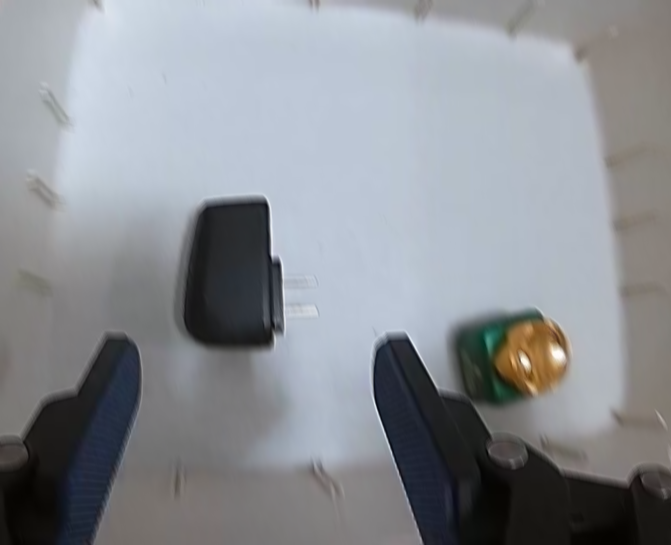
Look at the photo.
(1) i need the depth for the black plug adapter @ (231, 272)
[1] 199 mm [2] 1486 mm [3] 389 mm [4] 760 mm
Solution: [1]
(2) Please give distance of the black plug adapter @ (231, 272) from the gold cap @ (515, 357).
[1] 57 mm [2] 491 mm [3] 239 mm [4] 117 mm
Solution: [4]
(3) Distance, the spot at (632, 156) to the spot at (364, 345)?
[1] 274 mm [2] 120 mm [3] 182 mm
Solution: [3]
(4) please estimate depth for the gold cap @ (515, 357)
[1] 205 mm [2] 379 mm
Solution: [1]
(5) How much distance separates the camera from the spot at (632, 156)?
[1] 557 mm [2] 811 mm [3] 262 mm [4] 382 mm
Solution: [3]
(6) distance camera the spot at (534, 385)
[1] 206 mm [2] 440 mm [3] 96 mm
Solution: [1]
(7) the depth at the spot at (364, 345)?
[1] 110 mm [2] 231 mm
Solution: [2]
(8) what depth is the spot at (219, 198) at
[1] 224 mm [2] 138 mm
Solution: [1]
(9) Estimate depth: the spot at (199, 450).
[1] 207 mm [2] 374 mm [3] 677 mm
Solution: [1]
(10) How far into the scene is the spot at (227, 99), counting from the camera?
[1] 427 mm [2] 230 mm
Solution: [2]
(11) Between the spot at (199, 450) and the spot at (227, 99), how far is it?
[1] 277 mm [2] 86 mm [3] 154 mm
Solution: [3]
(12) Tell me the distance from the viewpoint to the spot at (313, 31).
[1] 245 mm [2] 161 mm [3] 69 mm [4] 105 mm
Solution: [1]
